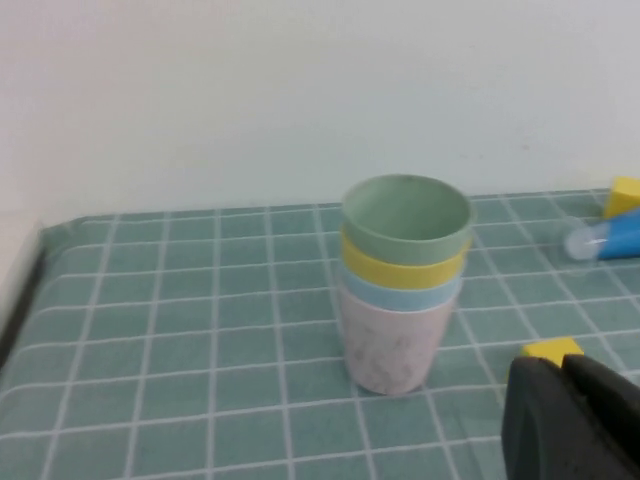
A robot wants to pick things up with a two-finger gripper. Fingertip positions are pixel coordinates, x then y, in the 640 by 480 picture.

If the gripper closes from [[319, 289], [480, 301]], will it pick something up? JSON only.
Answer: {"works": false, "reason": "slips"}

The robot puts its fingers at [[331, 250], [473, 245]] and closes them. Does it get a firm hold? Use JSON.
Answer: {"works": true}

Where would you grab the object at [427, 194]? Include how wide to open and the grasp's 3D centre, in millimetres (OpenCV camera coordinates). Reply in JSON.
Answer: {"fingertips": [[332, 239], [476, 252]], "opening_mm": 90, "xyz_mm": [52, 0, 383]}

